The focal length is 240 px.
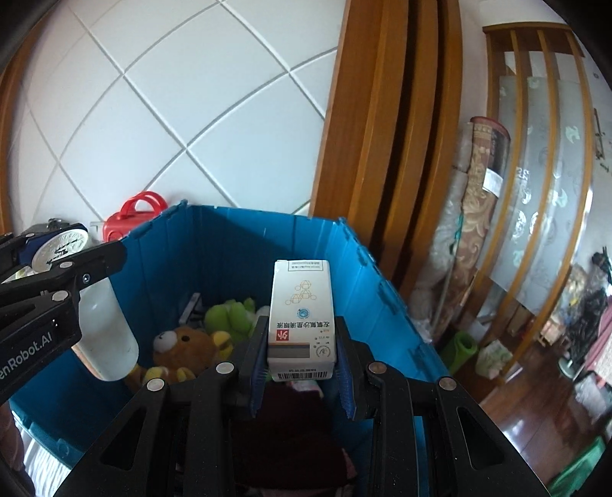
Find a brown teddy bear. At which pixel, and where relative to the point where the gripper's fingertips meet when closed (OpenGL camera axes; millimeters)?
(183, 350), offset (-178, -98, -178)

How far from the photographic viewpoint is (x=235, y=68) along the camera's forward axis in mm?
546

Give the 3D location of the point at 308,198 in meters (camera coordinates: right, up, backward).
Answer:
(0.026, 0.221, -0.808)

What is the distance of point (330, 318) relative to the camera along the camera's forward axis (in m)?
0.11

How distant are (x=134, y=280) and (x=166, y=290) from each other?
11.9cm

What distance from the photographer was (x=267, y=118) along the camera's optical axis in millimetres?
654

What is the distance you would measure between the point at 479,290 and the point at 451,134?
0.80 meters

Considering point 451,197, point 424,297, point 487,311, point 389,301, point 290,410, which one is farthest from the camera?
point 487,311

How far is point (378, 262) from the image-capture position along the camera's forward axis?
2.701ft

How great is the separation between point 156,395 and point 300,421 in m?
0.29

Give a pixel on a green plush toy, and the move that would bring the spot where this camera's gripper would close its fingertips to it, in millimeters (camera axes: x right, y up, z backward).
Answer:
(226, 315), offset (-160, -78, -345)

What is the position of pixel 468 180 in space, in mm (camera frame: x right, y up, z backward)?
(706, 340, -769)

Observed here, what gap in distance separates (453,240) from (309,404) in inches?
33.83

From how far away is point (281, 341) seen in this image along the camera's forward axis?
0.10 m

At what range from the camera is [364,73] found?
535mm

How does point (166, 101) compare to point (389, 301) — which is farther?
point (166, 101)

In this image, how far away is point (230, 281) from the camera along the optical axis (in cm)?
60.3

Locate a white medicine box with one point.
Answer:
[300, 313]

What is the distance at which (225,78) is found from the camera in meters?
0.56

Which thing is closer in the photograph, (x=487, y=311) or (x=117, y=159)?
(x=117, y=159)
